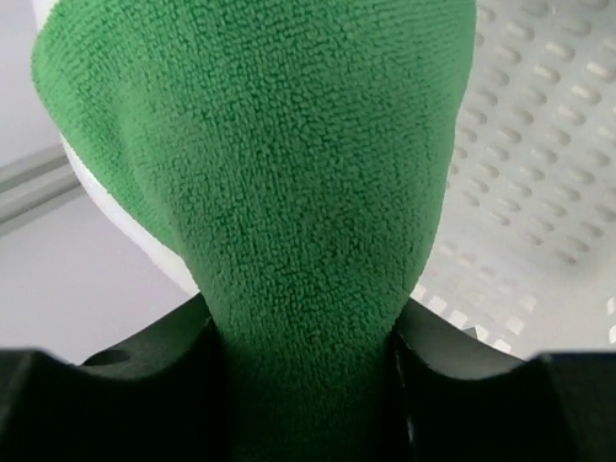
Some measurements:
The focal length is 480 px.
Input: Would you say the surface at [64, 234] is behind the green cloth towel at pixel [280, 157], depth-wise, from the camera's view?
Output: Yes.
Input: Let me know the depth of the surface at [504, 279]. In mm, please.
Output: 246 mm.
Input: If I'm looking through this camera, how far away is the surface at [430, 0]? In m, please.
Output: 0.078 m.
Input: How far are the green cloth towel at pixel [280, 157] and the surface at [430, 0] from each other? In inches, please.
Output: 1.4 in.
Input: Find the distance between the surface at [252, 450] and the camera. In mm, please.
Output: 100 mm.
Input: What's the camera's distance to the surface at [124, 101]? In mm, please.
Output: 77 mm.
